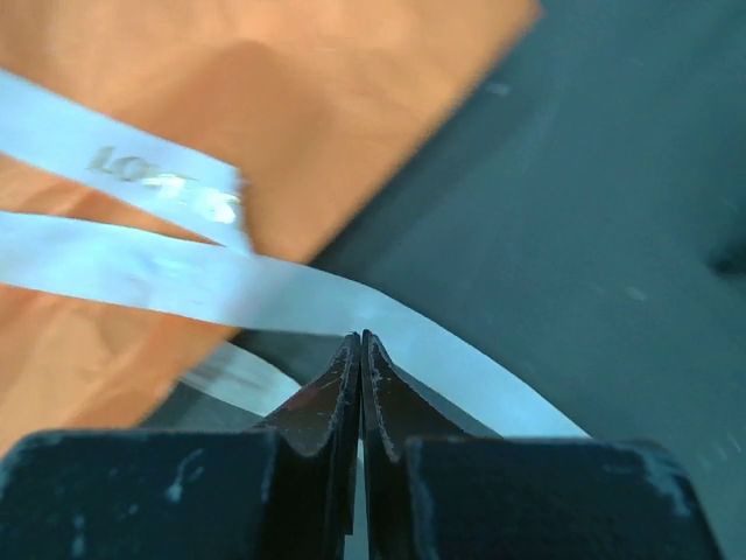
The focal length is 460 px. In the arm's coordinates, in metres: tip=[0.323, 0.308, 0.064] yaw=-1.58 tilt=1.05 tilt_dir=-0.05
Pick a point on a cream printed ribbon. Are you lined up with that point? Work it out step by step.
Cream printed ribbon: pixel (291, 298)
Where the gripper would land if lowered straight down: (354, 349)
Error right in the image ≈ -0.025 m
Error up in the image ≈ 0.019 m
Image right, in the arm's axes = (cos(yaw), sin(yaw)) = (cos(-1.58), sin(-1.58)) = (-0.009, -1.000)
Image up, in the arm's axes = (-sin(yaw), cos(yaw)) = (1.000, -0.009)
Move = error right × image right + error up × image up = -0.025 × (-0.009, -1.000) + 0.019 × (1.000, -0.009) = (0.019, 0.025) m
Goal = tip + move = (0.323, 0.308) + (0.019, 0.025) = (0.342, 0.333) m
Length of the move = √(0.019² + 0.025²) = 0.031 m
Lined up (within 0.02 m)? 0.031 ≥ 0.02, so no
